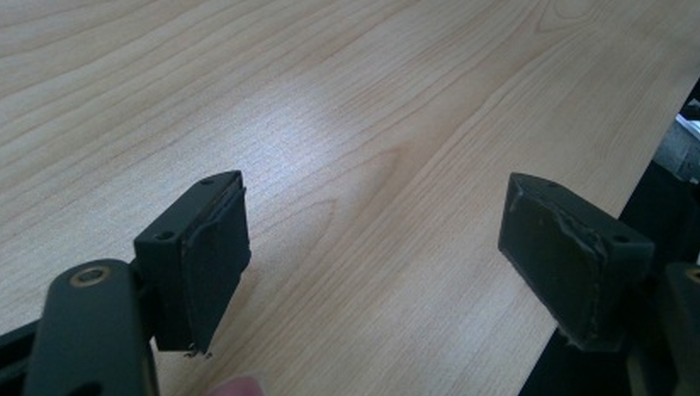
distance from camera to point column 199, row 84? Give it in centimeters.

14.8 centimeters from the camera.

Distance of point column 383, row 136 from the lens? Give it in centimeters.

Roughly 16.4 centimeters from the viewpoint.

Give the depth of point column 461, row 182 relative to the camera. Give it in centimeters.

The depth is 16.7 centimeters.

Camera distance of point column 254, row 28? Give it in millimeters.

About 165 millimeters.

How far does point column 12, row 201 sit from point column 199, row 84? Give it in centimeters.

It comes to 7.3 centimeters.

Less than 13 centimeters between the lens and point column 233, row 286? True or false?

true

